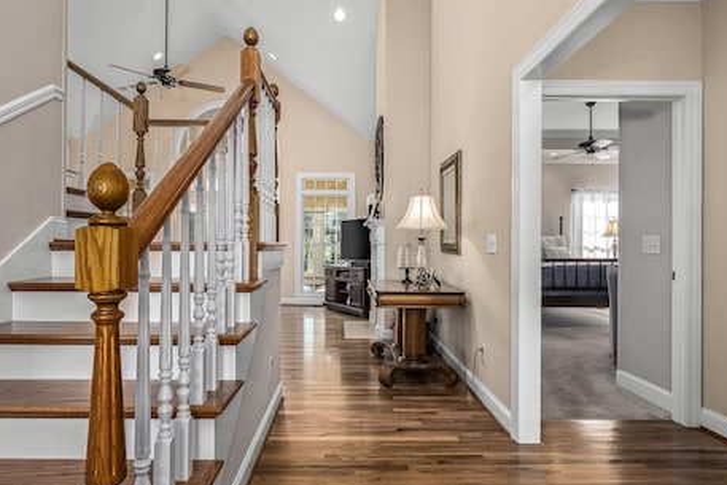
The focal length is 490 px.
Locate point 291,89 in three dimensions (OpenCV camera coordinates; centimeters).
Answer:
(-131, -277, 897)

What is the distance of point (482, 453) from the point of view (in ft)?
8.18

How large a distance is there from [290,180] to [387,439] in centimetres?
678

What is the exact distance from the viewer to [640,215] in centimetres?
353

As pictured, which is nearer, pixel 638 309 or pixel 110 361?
pixel 110 361

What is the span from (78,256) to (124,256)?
76mm

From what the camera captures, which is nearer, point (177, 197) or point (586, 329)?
point (177, 197)

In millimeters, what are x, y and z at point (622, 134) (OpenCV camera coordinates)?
(1892, -789, 3718)

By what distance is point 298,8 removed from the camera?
21.9 feet

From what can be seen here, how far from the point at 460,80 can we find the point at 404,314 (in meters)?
1.89

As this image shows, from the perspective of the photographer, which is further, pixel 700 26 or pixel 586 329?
pixel 586 329

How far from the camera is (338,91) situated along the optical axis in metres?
7.96

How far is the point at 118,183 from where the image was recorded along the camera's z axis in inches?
34.9

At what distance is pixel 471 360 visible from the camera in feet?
12.0

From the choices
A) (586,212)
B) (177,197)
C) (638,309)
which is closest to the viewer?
(177,197)

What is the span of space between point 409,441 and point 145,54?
7.28 meters

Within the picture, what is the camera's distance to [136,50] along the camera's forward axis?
7213mm

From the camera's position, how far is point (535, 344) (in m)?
2.65

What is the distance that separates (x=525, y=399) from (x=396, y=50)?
385cm

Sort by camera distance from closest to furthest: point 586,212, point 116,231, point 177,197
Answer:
1. point 116,231
2. point 177,197
3. point 586,212

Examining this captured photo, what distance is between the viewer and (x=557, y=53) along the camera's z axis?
2.33m

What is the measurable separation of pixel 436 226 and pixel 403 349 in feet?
3.25

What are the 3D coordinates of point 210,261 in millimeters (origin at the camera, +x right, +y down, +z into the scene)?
(-498, 63, 1581)
